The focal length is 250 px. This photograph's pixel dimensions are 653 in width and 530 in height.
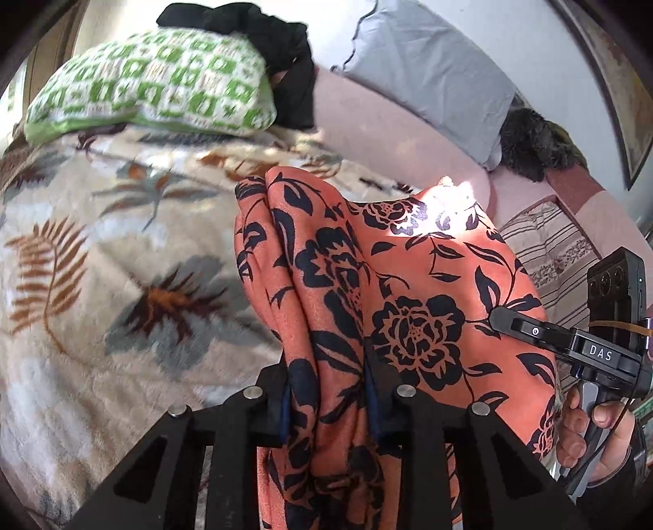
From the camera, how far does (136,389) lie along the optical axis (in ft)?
0.416

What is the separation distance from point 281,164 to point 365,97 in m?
0.296

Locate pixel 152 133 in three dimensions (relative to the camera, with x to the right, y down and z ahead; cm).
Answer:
(-28.6, -24.3, 28.7)

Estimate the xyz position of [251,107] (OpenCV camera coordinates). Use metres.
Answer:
(-0.114, -0.267, 0.305)

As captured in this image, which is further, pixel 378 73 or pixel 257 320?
pixel 378 73

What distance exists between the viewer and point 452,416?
68 mm

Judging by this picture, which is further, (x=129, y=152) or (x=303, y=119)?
(x=303, y=119)

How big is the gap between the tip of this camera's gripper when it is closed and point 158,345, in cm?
13.2

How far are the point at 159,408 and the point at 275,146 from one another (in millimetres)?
461

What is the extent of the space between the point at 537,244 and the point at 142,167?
3.244 feet

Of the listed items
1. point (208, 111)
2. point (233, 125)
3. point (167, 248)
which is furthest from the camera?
point (233, 125)

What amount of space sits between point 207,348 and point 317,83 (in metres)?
0.543

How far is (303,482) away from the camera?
7.3cm

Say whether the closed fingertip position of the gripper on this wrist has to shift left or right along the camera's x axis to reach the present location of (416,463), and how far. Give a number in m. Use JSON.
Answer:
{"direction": "right", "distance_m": 0.023}

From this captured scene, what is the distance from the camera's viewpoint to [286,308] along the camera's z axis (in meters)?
0.093

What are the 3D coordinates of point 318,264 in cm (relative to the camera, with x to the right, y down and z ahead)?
(-0.3, -0.6, 9.9)

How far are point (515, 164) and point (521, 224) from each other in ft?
0.844

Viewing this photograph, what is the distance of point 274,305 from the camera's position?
0.315 ft

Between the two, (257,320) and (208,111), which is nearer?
(257,320)

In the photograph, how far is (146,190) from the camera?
0.236m

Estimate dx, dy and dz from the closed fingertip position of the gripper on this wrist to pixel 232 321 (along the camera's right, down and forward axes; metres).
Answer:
(-0.079, 0.001, 0.072)

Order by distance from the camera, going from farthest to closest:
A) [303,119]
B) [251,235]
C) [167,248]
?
[303,119], [167,248], [251,235]

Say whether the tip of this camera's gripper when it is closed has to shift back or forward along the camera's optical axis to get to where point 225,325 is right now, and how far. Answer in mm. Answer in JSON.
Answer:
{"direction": "forward", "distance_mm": 66}

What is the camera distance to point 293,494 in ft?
0.229

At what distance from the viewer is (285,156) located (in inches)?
16.40

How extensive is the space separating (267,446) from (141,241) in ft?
0.758

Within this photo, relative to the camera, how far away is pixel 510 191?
2.286 feet
